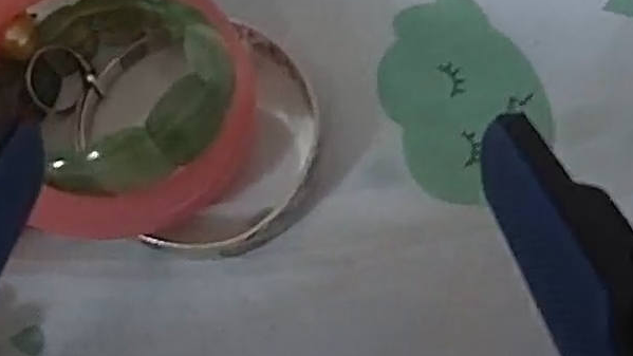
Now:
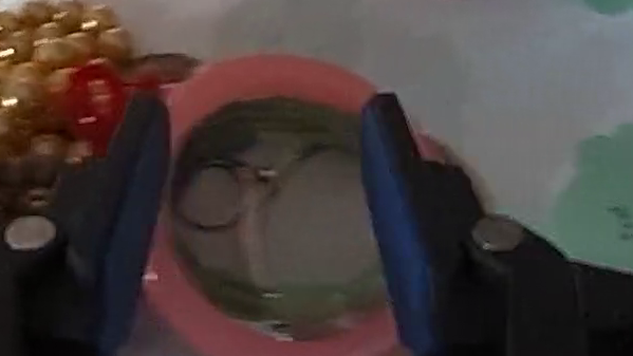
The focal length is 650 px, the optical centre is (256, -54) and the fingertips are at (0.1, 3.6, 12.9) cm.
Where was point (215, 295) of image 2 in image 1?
[54, 177]
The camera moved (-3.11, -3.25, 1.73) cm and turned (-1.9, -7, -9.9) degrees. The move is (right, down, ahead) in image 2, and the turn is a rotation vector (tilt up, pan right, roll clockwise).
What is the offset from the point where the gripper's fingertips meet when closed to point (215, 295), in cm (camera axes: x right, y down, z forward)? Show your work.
Match in image 1: (54, 177)
Lens distortion: too large to triangulate
Depth ≈ 11.8 cm
Right of the camera ≈ -0.8 cm
Down from the camera ≈ 7.1 cm
From the fingertips = (right, down, depth) - fingertips = (-0.8, 7.1, 11.8) - (0.1, 3.6, 12.9) = (-0.9, 3.5, -1.1) cm
If I closed now, would that point be between the fingertips? no
